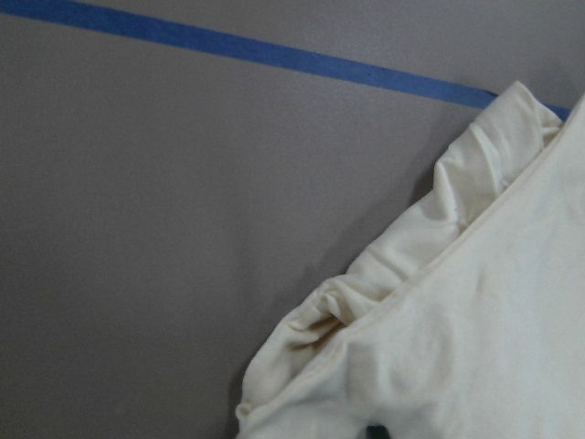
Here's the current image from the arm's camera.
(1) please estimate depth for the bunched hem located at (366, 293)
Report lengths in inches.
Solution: 6.1 inches
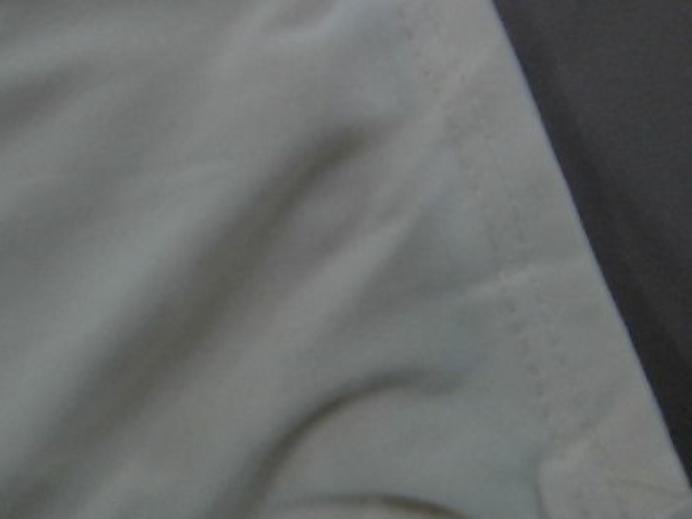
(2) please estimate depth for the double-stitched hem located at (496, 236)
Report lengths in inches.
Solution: 5.3 inches
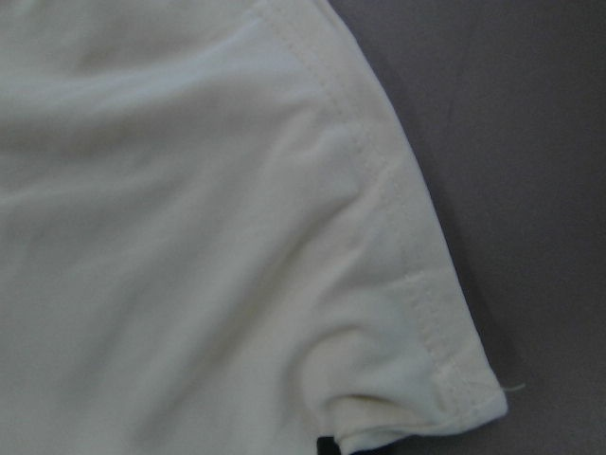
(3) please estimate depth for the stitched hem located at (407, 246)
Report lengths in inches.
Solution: 6.1 inches
